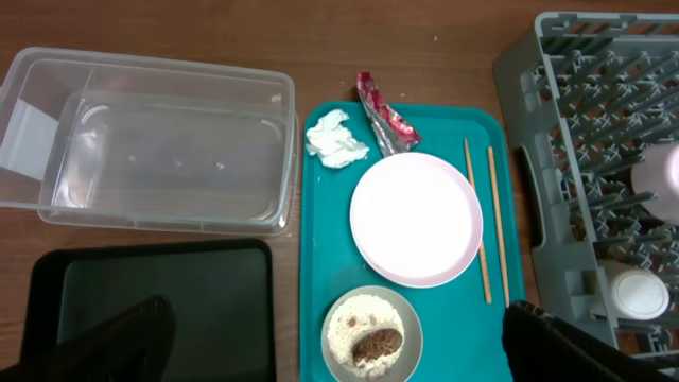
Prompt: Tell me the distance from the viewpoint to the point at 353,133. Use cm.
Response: Roughly 51.3 cm from the viewpoint.

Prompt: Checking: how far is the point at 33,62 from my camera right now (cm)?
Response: It's about 39.0 cm away.

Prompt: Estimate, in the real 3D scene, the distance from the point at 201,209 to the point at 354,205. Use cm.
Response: The distance is about 20.6 cm.

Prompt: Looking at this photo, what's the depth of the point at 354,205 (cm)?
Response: It's 46.7 cm away.

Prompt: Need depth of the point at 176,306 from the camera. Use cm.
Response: Somewhere near 42.9 cm.

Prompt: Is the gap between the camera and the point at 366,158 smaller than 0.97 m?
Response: yep

